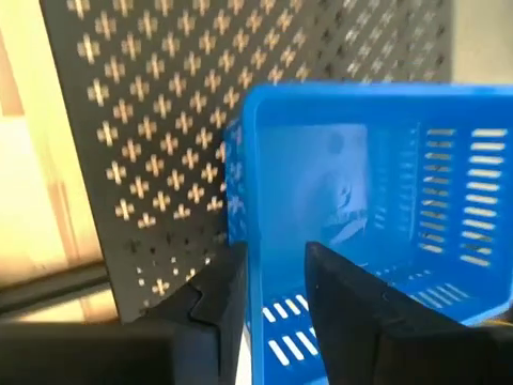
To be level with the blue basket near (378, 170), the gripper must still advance 10.4cm.
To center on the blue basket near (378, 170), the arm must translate right.
